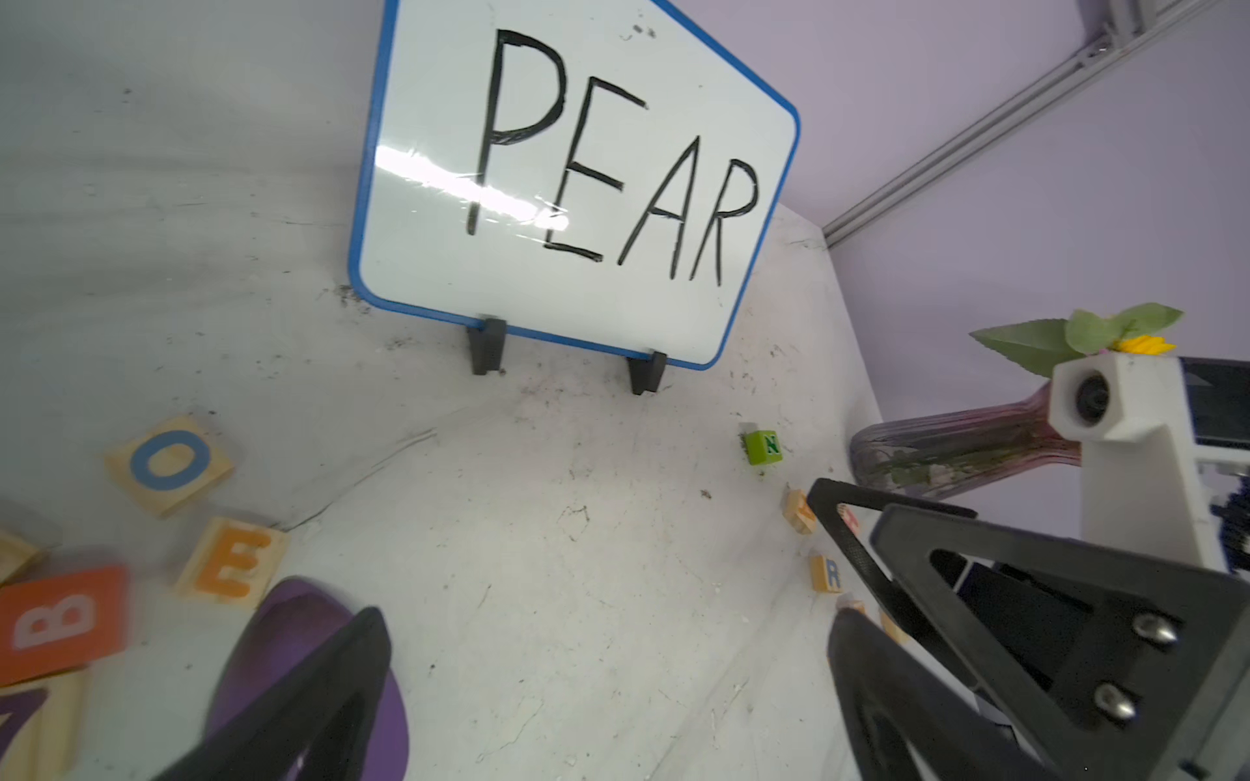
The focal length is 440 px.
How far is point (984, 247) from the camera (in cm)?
64.0
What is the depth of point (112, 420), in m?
0.187
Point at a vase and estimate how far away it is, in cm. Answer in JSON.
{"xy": [935, 457], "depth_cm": 49.8}
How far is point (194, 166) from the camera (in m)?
0.238
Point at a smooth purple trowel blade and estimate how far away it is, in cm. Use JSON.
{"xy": [297, 616], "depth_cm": 19.5}
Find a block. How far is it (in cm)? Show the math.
Pixel: (171, 465)
Opposite edges: (147, 432), (190, 500)
Apparent size = sqrt((190 - 147)^2 + (500 - 432)^2) = 80 px
True size ≈ 3.2 cm
Depth = focal length * true size / apparent size = 440 * 3.2 / 80 = 17.6 cm
